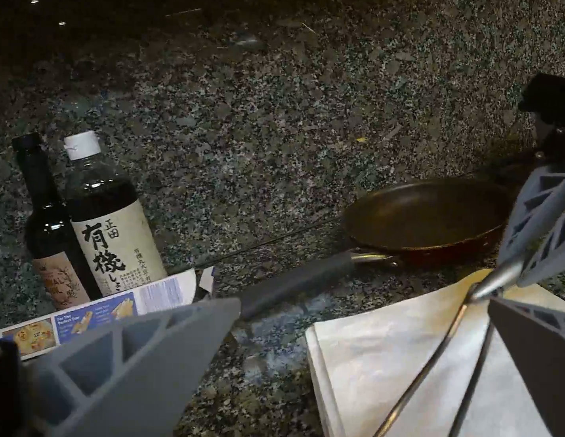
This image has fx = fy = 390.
(1) If you stretched a string from the surface at 184,426 straight to the surface at 84,150, how long would it be? Reply in plain English.
Solution: The surface at 84,150 lies at a distance from the surface at 184,426 of about 257 mm.
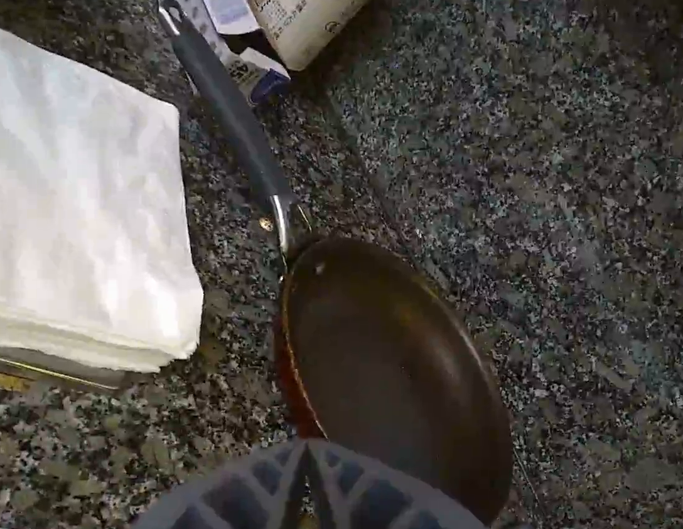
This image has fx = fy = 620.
(2) If you stretched a string from the surface at 501,330 straight to the surface at 587,403, how long would it be? Reply in plain English.
Solution: The surface at 587,403 lies at a distance from the surface at 501,330 of about 90 mm.
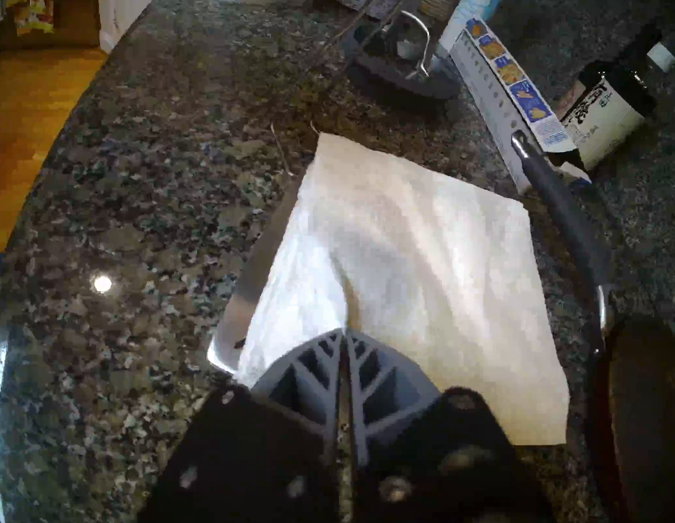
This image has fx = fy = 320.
(3) If you stretched a string from the surface at 65,72 straight to the surface at 44,312, how long would it be? Reply in plain English.
Solution: The surface at 44,312 lies at a distance from the surface at 65,72 of about 1910 mm.
